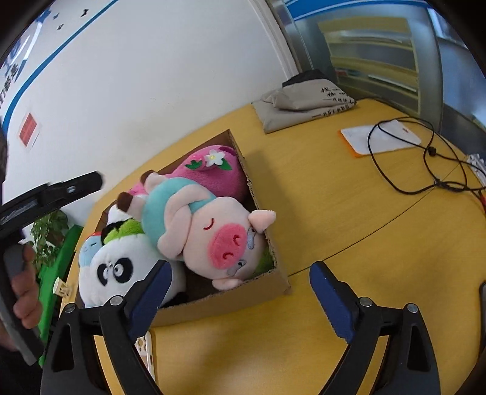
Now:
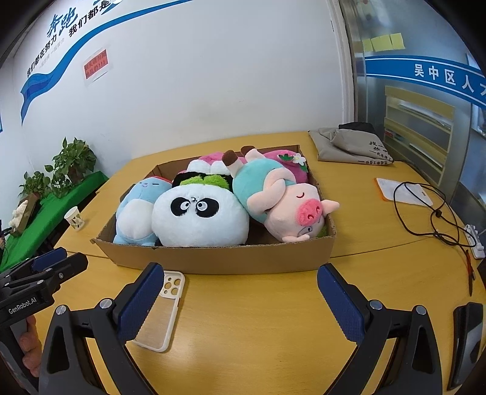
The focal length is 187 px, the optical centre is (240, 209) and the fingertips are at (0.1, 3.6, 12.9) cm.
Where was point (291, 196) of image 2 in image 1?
[197, 230]
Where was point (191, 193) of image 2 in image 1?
[108, 256]
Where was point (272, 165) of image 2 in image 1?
[172, 189]
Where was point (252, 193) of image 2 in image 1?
[158, 237]
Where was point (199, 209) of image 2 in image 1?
[117, 275]
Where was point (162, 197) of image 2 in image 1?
[91, 266]
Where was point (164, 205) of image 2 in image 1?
[94, 275]
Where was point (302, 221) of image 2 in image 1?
[218, 266]
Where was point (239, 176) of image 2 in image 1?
[142, 219]
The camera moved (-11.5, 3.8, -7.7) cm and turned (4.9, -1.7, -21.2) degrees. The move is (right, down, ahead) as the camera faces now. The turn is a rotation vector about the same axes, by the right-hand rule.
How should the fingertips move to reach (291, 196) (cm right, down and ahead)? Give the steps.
Match in image 1: (197, 230)
Lens distortion: small
With the camera's turn undone = (197, 230) rotated by (-4.9, 1.7, 21.2) degrees = (195, 230)
Shift in x = 195 - 291 = -96 px
Pixels from centre = 195 - 240 = -45 px
Depth = (focal length · move right - pixels from centre · move ahead) / shift = (187 · (-11.5) - (-45) · (-7.7)) / (-96) = (-2150.5 - 346.5) / (-96) = -2497 / (-96) = 26.0 cm
Right of the camera = (x - centre x) · depth / focal length = (291 - 240) · 26.0 / 187 = 7.1 cm
Down from the camera = (y - centre y) · depth / focal length = (196 - 209) · 26.0 / 187 = -1.8 cm
From the fingertips = (right, down, depth) - fingertips = (7.1, -1.8, 26.0) - (0.1, 3.6, 12.9) = (7.0, -5.4, 13.1) cm
Between the fingers? no
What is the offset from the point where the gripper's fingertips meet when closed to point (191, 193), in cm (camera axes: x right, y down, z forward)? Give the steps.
Match in image 1: (108, 256)
Lens distortion: too large to triangulate
Estimated depth ≈ 28.5 cm
Right of the camera ≈ -7.8 cm
Down from the camera ≈ -2.6 cm
From the fingertips = (right, down, depth) - fingertips = (-7.8, -2.6, 28.5) - (0.1, 3.6, 12.9) = (-7.9, -6.2, 15.6) cm
Between the fingers? no
